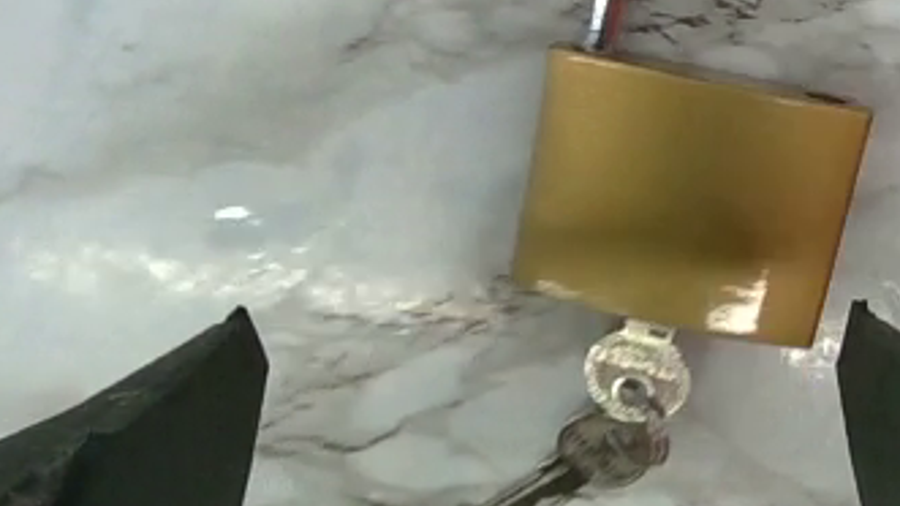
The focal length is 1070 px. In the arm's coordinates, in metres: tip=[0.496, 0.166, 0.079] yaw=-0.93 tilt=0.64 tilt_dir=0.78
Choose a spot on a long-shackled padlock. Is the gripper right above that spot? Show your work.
Long-shackled padlock: pixel (689, 191)
Going straight down, the gripper lands at: (582, 250)
Error right in the picture: about 0.019 m
Error up in the picture: about 0.012 m
Picture right, in the arm's axes = (cos(yaw), sin(yaw)) = (cos(-0.93), sin(-0.93)) = (0.598, -0.802)
Picture up, in the arm's axes = (-sin(yaw), cos(yaw)) = (0.802, 0.598)
Move = error right * picture right + error up * picture up = 0.019 * (0.598, -0.802) + 0.012 * (0.802, 0.598) = (0.021, -0.008) m
Goal = tip + move = (0.496, 0.166) + (0.021, -0.008) = (0.517, 0.158) m
Distance to move = sqrt(0.021^2 + (-0.008)^2) = 0.022 m
Lined up (within 0.02 m)? 0.022 >= 0.02, so no
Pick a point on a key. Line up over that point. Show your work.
Key: pixel (604, 452)
Going straight down, the gripper lands at: (582, 250)
Error right in the picture: about 0.003 m
Error up in the picture: about -0.047 m
Picture right, in the arm's axes = (cos(yaw), sin(yaw)) = (cos(-0.93), sin(-0.93)) = (0.598, -0.802)
Picture up, in the arm's axes = (-sin(yaw), cos(yaw)) = (0.802, 0.598)
Move = error right * picture right + error up * picture up = 0.003 * (0.598, -0.802) + (-0.047) * (0.802, 0.598) = (-0.036, -0.031) m
Goal = tip + move = (0.496, 0.166) + (-0.036, -0.031) = (0.460, 0.135) m
Distance to move = sqrt((-0.036)^2 + (-0.031)^2) = 0.048 m
Lined up already (within 0.02 m)? 0.048 >= 0.02, so no
